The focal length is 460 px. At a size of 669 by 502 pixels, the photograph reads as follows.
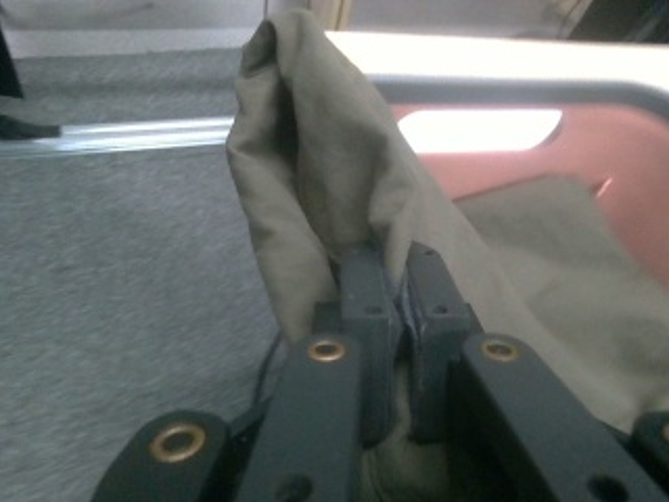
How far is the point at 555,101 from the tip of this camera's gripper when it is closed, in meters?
0.128

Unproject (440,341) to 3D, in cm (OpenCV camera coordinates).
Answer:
(1.8, 1.6, 7.9)

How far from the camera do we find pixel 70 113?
108.9 centimetres

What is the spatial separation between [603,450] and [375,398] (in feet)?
0.125

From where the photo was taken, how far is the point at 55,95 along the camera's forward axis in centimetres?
111.5

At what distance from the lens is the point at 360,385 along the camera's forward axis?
6.6cm

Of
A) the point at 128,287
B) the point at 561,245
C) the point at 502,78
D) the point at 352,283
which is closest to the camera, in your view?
the point at 352,283

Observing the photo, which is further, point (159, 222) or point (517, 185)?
point (159, 222)

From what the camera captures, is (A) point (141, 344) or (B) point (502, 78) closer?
(B) point (502, 78)

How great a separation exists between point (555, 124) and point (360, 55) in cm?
19.5

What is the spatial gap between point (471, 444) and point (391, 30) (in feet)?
5.867

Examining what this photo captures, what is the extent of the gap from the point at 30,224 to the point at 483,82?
0.993 m

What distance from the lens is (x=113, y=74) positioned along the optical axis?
3.927 ft

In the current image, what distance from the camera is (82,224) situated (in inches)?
36.76

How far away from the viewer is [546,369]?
0.215ft

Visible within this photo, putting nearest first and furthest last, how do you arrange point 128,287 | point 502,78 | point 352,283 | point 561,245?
1. point 352,283
2. point 502,78
3. point 561,245
4. point 128,287

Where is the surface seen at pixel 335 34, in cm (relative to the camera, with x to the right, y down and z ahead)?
(0.1, -17.4, 36.5)

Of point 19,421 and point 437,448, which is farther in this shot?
point 19,421

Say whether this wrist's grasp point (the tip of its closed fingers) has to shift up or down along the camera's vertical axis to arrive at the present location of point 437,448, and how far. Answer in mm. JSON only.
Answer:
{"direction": "down", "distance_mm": 29}

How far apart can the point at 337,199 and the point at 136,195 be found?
993mm

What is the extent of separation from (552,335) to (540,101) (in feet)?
0.316

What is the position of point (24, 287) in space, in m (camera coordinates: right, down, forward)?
(-0.571, 0.068, 0.841)

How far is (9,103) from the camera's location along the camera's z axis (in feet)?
3.321

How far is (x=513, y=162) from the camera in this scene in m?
0.210

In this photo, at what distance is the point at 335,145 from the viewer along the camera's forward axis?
0.348ft

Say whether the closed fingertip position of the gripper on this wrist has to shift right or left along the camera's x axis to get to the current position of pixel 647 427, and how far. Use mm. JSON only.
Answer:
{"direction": "right", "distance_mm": 29}

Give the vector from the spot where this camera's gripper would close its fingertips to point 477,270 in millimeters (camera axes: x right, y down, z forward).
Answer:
(34, -1, 31)
